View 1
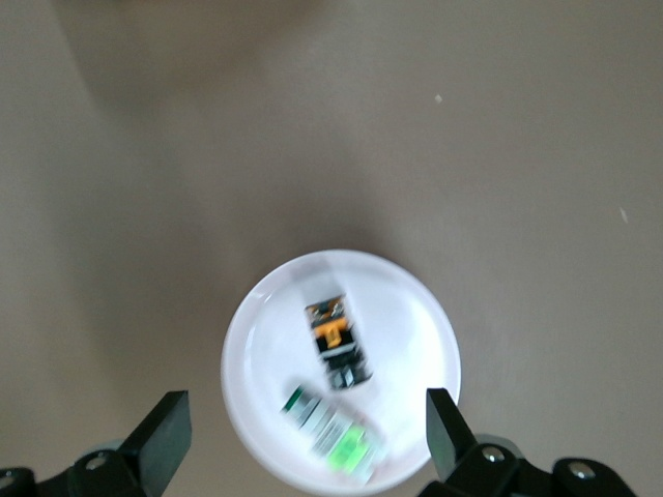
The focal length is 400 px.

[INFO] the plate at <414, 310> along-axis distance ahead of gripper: 5.7 inches
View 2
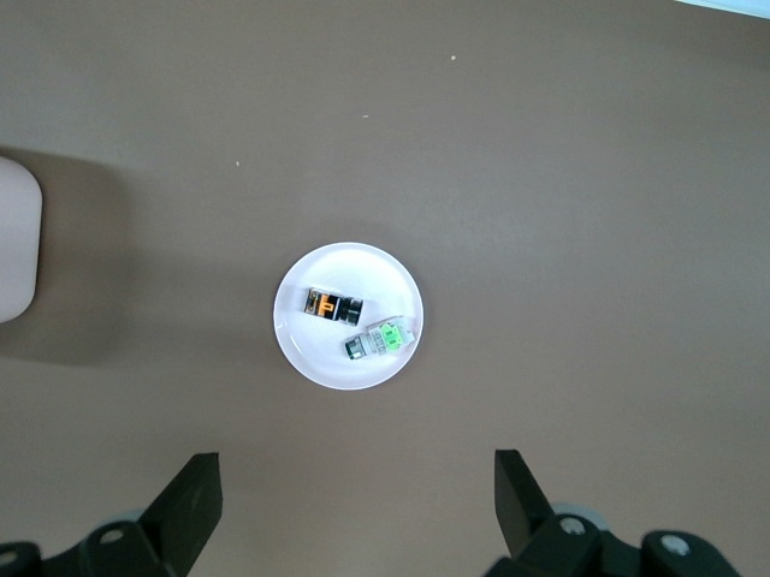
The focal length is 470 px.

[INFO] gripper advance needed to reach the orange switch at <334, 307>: 16.0 inches
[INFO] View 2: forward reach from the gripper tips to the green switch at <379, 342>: 15.9 inches
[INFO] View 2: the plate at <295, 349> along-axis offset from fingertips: 16.3 inches
